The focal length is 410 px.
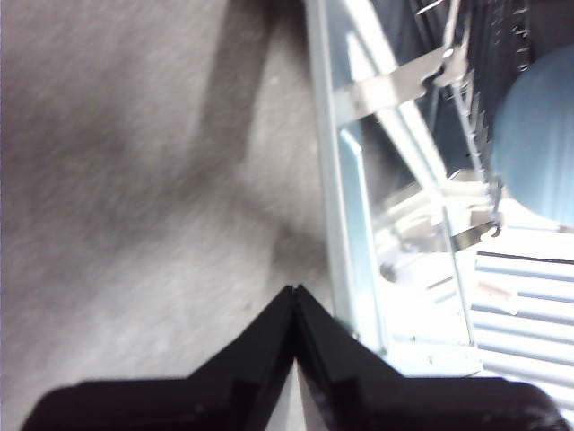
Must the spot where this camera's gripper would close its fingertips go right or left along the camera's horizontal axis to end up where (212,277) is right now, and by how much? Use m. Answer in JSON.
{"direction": "left", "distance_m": 0.038}

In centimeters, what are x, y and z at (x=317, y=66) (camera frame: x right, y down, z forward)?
(0.9, -5.7, 15.7)

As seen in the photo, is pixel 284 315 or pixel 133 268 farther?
pixel 133 268

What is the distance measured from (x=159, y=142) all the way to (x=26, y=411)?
0.324 feet

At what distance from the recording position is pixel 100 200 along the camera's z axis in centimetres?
13.9

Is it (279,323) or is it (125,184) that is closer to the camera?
(279,323)

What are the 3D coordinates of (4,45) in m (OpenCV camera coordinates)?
(-0.079, -0.047, 0.111)

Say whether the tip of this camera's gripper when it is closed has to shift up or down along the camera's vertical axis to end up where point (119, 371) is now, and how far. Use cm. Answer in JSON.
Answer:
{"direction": "down", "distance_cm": 3.0}

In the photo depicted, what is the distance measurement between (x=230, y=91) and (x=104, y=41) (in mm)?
64

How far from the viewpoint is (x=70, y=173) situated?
12.9 cm

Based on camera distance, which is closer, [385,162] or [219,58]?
[219,58]

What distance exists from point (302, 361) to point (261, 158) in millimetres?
131

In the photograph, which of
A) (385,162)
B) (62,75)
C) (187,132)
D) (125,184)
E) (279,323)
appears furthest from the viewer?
(385,162)

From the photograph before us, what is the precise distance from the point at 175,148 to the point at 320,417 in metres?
0.12

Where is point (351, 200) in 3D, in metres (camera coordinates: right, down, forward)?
(0.021, -0.006, 0.148)

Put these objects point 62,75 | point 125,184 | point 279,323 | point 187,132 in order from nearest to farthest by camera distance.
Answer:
point 279,323
point 62,75
point 125,184
point 187,132

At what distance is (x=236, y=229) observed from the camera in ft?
0.66

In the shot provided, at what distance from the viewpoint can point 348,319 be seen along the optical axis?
13.0cm

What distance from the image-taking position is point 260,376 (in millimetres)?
79

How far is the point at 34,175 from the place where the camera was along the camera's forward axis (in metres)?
0.12

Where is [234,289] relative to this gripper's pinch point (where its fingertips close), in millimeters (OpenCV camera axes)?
(-30, 10, 72)

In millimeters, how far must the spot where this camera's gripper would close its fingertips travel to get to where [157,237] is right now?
63

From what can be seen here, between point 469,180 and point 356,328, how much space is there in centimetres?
27.4

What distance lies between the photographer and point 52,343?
5.04 inches

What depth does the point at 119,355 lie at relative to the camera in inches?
5.89

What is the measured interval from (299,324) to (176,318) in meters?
0.08

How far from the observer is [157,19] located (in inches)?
6.05
